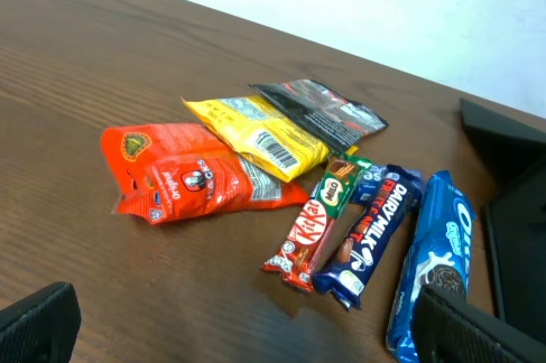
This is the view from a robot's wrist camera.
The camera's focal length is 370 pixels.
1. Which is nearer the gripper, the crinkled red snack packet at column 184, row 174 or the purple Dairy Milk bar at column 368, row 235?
the crinkled red snack packet
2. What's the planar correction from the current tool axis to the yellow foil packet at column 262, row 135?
right 1.6 centimeters; down 2.6 centimeters
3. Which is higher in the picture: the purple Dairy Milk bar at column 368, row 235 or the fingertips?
the purple Dairy Milk bar at column 368, row 235
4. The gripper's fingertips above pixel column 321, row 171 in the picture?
no
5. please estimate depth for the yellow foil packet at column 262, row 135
28.7 centimeters
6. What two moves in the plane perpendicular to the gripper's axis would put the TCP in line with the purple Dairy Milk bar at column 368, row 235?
right 9.5 centimeters; down 8.9 centimeters
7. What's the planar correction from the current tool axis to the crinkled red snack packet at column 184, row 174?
left 4.0 centimeters; down 4.1 centimeters
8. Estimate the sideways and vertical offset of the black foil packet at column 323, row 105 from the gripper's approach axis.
right 9.0 centimeters; down 3.7 centimeters
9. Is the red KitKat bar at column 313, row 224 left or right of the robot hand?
right
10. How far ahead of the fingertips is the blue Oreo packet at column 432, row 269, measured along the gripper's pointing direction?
12.2 centimeters
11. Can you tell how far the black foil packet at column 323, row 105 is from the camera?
40.4 centimeters
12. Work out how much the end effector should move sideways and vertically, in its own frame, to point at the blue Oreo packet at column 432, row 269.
right 12.9 centimeters; down 9.4 centimeters
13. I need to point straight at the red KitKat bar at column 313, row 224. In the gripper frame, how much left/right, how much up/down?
right 5.3 centimeters; down 8.1 centimeters
